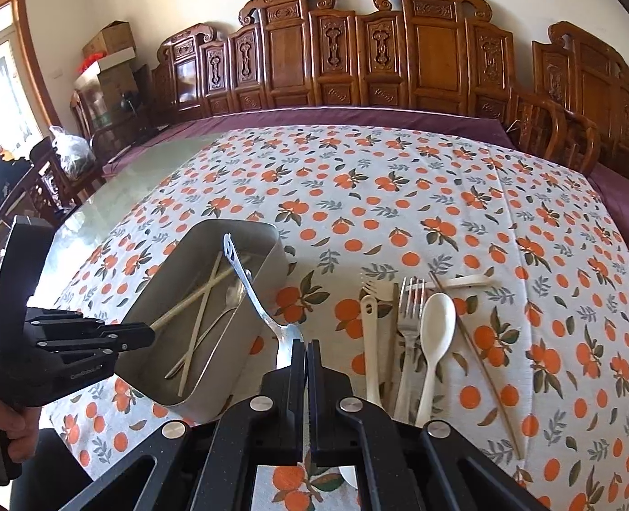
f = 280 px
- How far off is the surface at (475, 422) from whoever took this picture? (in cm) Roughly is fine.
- roughly 17 centimetres
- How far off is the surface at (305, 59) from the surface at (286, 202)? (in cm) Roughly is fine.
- roughly 112 centimetres
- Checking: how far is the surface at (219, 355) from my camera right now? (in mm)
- roughly 200 millimetres
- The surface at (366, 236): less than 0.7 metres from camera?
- yes
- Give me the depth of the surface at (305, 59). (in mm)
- roughly 1119 millimetres
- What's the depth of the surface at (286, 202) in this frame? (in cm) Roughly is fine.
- roughly 42 centimetres
